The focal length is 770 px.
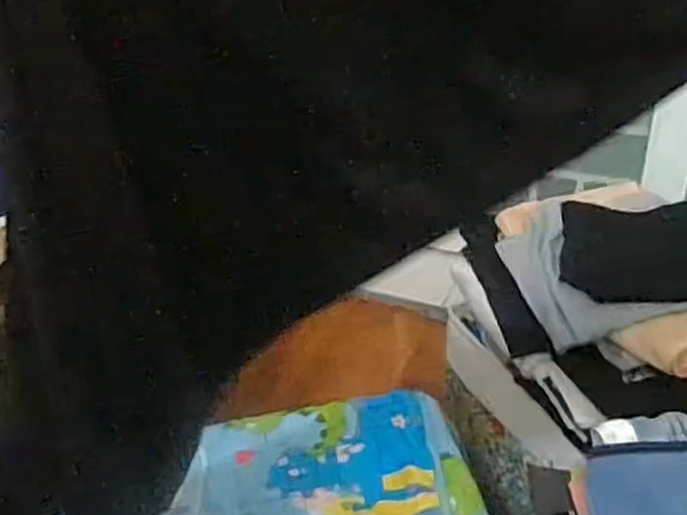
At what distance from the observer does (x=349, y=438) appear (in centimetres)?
91.8

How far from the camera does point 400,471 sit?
2.800ft

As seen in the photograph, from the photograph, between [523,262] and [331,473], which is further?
[523,262]

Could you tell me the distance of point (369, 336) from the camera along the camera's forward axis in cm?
158.6

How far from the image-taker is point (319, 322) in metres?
1.551

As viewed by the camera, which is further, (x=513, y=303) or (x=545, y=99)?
(x=513, y=303)

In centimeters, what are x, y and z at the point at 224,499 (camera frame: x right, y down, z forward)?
(-13.1, 26.5, 84.6)

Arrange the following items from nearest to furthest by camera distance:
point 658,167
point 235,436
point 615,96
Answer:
point 615,96
point 235,436
point 658,167

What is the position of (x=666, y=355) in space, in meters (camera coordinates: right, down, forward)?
(0.354, 0.107, 0.870)

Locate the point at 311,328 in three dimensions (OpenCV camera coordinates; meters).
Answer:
(-0.065, 0.142, 1.546)

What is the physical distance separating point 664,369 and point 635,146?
786 millimetres

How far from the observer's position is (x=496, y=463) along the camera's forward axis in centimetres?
110.0

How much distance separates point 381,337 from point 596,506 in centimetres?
92.8

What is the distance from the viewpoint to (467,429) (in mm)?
1149

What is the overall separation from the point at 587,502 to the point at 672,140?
992 millimetres

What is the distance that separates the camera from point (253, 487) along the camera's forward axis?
2.820 ft

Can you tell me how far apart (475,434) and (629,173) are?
0.718 meters

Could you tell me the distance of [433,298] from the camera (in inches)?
65.95

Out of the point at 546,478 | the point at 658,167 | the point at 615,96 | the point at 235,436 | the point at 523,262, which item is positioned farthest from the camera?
the point at 658,167

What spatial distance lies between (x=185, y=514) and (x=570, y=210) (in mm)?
627

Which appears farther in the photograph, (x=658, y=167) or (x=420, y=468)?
(x=658, y=167)

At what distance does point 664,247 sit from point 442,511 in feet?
1.376

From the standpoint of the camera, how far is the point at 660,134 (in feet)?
4.900
